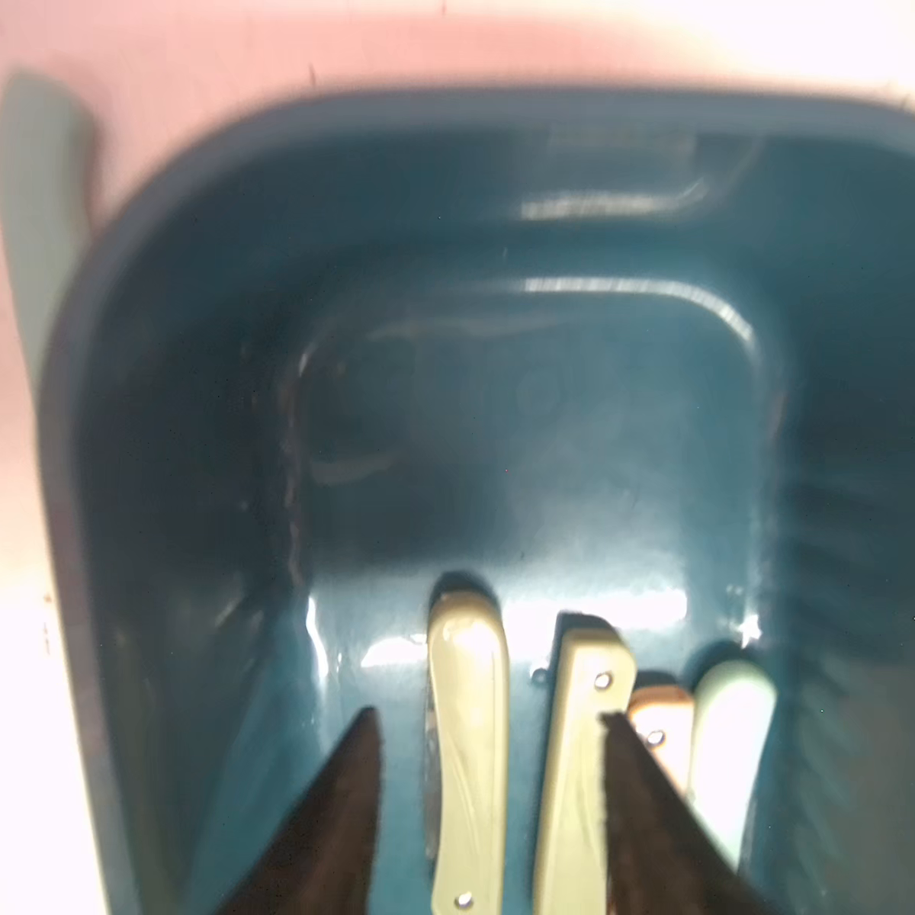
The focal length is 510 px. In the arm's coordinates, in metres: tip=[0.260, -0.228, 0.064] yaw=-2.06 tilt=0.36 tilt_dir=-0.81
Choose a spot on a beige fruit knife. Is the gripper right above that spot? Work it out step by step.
Beige fruit knife: at (592, 665)
Going straight down, the gripper lands at: (468, 631)
Error right in the image: about 0.035 m
Error up in the image: about -0.012 m
Image right, in the arm's axes = (cos(yaw), sin(yaw)) = (cos(-2.06), sin(-2.06)) = (-0.470, -0.883)
Image up, in the arm's axes = (-sin(yaw), cos(yaw)) = (0.883, -0.470)
Move = error right * image right + error up * image up = 0.035 * (-0.470, -0.883) + (-0.012) * (0.883, -0.470) = (-0.027, -0.025) m
Goal = tip + move = (0.260, -0.228) + (-0.027, -0.025) = (0.233, -0.253) m
Distance to move = sqrt((-0.027)^2 + (-0.025)^2) = 0.037 m
Lined up (within 0.02 m)? 0.037 >= 0.02, so no
